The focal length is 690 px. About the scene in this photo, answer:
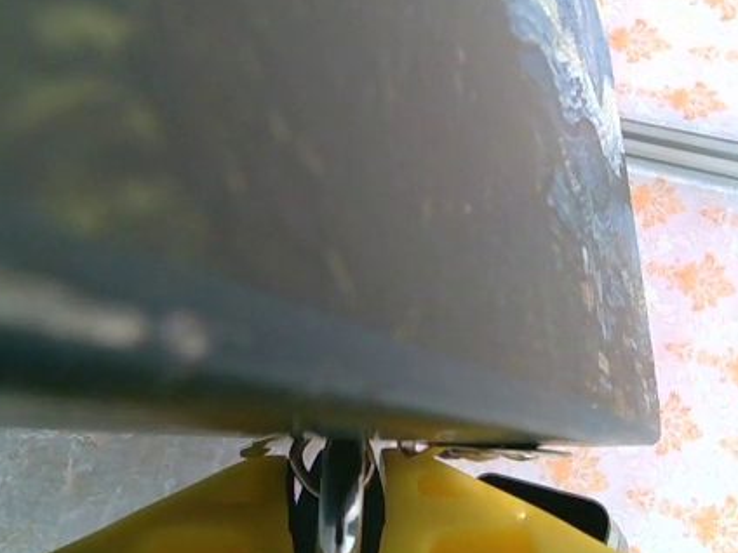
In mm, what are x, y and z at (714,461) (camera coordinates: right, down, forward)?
(303, 162, 627)

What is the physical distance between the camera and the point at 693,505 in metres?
0.619

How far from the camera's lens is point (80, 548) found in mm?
67

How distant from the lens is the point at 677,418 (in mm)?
644

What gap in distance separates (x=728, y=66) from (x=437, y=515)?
0.636m

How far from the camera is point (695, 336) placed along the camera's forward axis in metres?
0.664

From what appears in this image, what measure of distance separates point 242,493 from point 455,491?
0.082 ft

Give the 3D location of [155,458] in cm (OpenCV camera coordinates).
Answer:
(-7.7, 6.6, 24.6)

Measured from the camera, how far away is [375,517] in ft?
0.256

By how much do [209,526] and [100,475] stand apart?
165 mm

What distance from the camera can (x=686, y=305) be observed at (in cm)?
67.5

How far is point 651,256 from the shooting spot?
0.697 metres

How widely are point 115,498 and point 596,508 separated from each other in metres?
0.153

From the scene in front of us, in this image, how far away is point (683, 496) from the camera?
623 mm

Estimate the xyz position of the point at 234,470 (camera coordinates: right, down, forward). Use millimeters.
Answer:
(-17, 24, 86)

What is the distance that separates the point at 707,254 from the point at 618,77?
7.63 inches

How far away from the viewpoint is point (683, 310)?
0.674 metres
